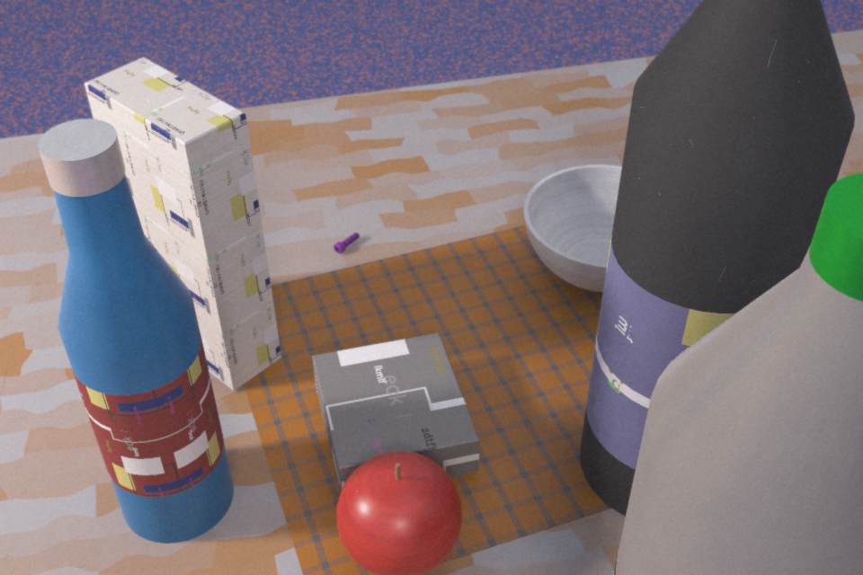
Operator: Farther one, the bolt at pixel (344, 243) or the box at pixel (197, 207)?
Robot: bolt
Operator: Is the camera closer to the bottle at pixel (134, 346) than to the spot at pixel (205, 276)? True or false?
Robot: true
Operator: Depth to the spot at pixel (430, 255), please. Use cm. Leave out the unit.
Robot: 70
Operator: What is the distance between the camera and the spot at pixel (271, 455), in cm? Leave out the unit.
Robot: 57
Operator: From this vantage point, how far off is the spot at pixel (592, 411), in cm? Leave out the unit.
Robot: 52
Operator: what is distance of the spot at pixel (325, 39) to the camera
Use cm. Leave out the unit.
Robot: 257
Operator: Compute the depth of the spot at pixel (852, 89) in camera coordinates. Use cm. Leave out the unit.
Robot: 87
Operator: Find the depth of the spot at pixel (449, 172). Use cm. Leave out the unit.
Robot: 78
